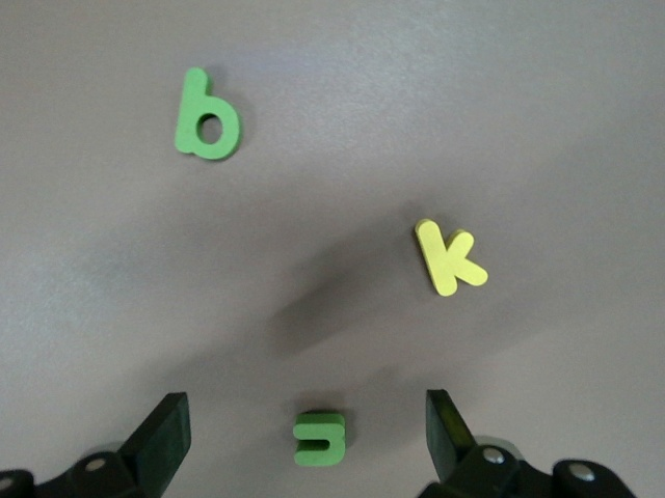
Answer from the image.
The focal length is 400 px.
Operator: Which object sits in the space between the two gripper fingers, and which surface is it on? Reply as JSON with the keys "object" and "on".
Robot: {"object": "green letter s", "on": "plain grey surface"}
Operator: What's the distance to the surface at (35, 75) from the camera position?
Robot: 15.7 cm
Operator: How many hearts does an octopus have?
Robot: Three hearts
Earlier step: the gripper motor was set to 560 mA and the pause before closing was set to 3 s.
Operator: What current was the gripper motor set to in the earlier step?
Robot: The gripper motor was set to 560 mA.
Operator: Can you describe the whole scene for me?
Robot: Three toy letters, two green and one yellow, are spread out on a smooth grey surface. Two black gripper fingers reach in from the bottom corners, and soft shadows fall across the middle.
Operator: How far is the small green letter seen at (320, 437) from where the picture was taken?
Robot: 18.4 cm
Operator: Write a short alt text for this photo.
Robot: Colourful toy letters lie scattered on a plain grey surface in front of a black gripper.
